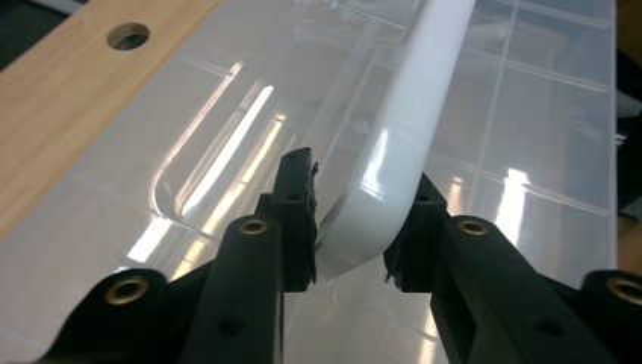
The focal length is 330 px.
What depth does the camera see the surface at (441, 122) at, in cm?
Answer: It's roughly 35.5 cm from the lens.
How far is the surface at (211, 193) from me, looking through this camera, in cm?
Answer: 30.4 cm from the camera.
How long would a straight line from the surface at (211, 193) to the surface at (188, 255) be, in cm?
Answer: Somewhere around 5.9 cm.
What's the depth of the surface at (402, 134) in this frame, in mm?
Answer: Looks like 91 mm.
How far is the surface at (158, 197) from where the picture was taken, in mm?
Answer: The surface at (158, 197) sits about 300 mm away.
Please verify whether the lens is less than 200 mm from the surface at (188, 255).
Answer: no
